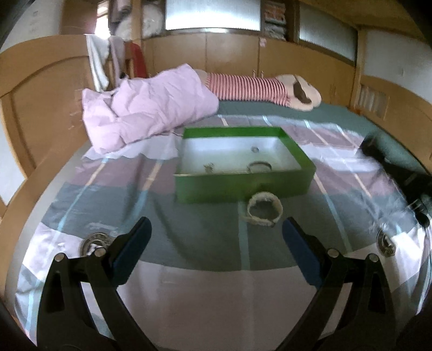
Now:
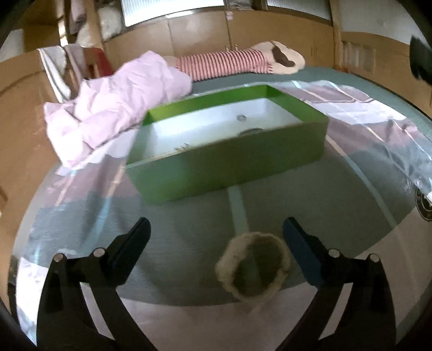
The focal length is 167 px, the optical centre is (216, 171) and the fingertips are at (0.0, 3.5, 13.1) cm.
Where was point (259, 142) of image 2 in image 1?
[265, 177]
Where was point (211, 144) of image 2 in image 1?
[231, 173]
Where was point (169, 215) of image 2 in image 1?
[194, 213]
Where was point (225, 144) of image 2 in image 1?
[240, 175]
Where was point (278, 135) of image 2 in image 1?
[278, 174]
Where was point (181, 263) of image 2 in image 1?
[201, 245]
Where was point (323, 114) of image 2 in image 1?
[317, 162]
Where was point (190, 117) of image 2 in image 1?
[216, 140]
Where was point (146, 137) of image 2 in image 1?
[183, 151]
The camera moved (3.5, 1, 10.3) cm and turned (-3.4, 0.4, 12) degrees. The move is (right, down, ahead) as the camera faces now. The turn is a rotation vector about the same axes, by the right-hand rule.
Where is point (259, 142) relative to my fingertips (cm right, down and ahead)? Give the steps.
Same point in image 1: (265, 177)
Lens distortion: too large to triangulate
Estimated depth ≈ 18.2 cm
Right of the camera ≈ 5.0 cm
Down from the camera ≈ -3.3 cm
Offset = (right, down, depth) − fingertips = (5.0, -3.3, 18.2) − (0.0, 3.5, 13.1) = (5.0, -6.8, 5.1) cm
Would closing now pinch that exact spot? no
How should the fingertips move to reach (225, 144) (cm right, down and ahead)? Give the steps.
Same point in image 1: (240, 175)
Lens distortion: small
With the camera's turn undone = (240, 175) rotated by (3.4, -0.4, -12) degrees = (238, 160)
Shift in y = 160 − 144 = 16 px
Pixels from centre = 160 − 171 = -11 px
Depth = (focal length × move down − pixels from centre × move ahead) ÷ shift = (167 × 1 − (-11) × 10.3) ÷ 16 = (167 − (-113.3)) ÷ 16 = 280.3 ÷ 16 = 17.5 cm
Right of the camera = (x − centre x) × depth ÷ focal length = (225 − 216) × 17.5 ÷ 167 = 0.9 cm
Down from the camera = (y − centre y) × depth ÷ focal length = (144 − 171) × 17.5 ÷ 167 = -2.8 cm
Offset = (right, down, depth) − fingertips = (0.9, -2.8, 17.5) − (0.0, 3.5, 13.1) = (0.9, -6.3, 4.4) cm
Would closing now pinch that exact spot? no
